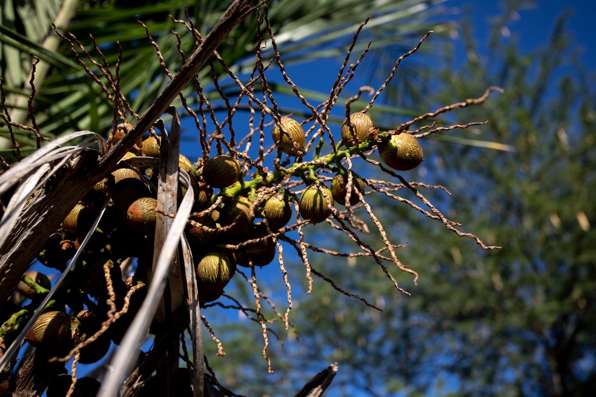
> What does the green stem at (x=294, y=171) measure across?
10 mm.
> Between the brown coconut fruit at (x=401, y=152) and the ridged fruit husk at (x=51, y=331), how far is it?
353 mm.
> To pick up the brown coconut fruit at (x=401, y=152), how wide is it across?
36 mm.
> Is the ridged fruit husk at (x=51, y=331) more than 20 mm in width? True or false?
True.
